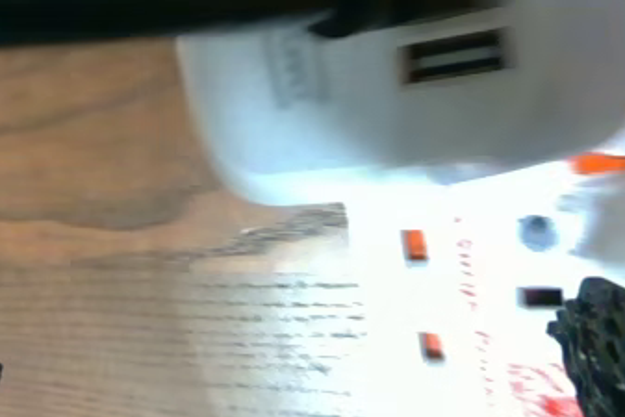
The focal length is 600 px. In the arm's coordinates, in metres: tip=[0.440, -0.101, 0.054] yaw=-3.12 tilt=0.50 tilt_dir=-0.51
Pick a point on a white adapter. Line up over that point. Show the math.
White adapter: pixel (444, 102)
Going straight down, the gripper lands at: (353, 225)
Gap right in the image ~ 0.028 m
Gap up in the image ~ 0.041 m
Image right, in the arm's axes = (cos(yaw), sin(yaw)) = (cos(-3.12), sin(-3.12)) = (-1.000, -0.022)
Image up, in the arm's axes = (-sin(yaw), cos(yaw)) = (0.022, -1.000)
Move = gap right * image right + gap up * image up = 0.028 * (-1.000, -0.022) + 0.041 * (0.022, -1.000) = (-0.027, -0.042) m
Target = tip + move = (0.440, -0.101) + (-0.027, -0.042) = (0.413, -0.143) m
Length of the move = sqrt((-0.027)**2 + (-0.042)**2) = 0.050 m
Lined up before the move (within 0.02 m)? 0.050 >= 0.02, so no
